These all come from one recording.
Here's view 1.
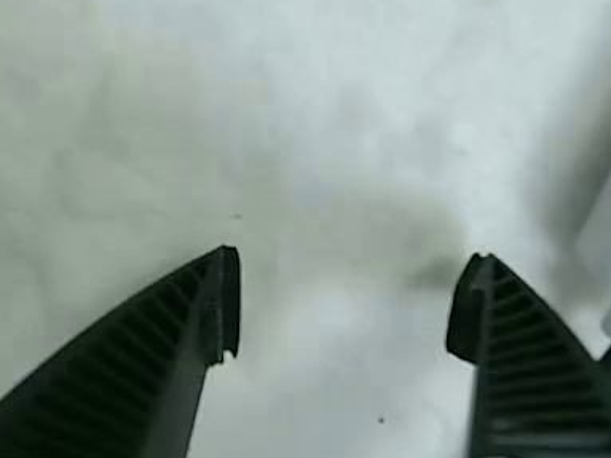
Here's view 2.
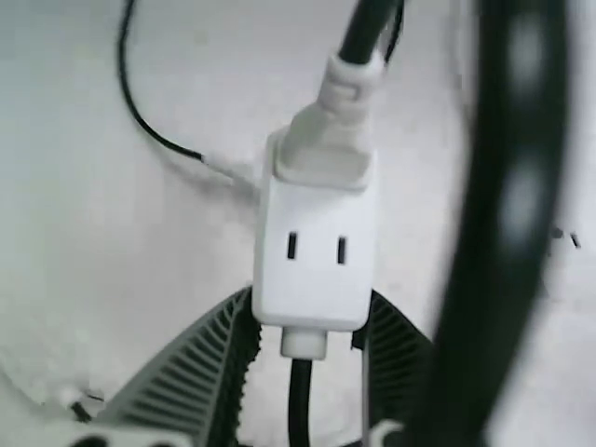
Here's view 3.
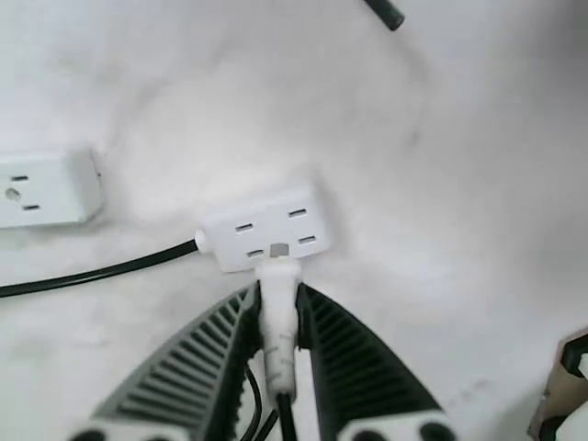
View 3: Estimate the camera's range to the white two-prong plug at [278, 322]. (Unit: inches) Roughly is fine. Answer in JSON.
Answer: {"answer_in": 5}
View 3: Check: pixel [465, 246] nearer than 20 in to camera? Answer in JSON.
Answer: {"answer": true}
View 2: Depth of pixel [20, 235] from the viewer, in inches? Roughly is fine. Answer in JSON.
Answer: {"answer_in": 9}
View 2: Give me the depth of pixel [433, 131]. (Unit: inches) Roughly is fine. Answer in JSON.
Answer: {"answer_in": 8}
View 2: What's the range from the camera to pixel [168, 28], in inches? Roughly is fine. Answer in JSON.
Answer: {"answer_in": 8}
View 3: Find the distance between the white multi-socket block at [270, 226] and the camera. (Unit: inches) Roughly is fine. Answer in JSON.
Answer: {"answer_in": 7}
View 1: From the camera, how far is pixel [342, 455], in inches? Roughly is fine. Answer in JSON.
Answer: {"answer_in": 7}
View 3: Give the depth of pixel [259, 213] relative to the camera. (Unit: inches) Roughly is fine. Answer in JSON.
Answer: {"answer_in": 7}
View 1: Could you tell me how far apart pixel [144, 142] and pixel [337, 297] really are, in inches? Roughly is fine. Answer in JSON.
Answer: {"answer_in": 2}
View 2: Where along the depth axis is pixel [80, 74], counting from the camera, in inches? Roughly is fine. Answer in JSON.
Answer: {"answer_in": 9}
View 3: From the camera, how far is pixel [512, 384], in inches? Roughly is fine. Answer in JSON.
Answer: {"answer_in": 9}
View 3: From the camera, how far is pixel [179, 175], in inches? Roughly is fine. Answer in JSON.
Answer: {"answer_in": 7}
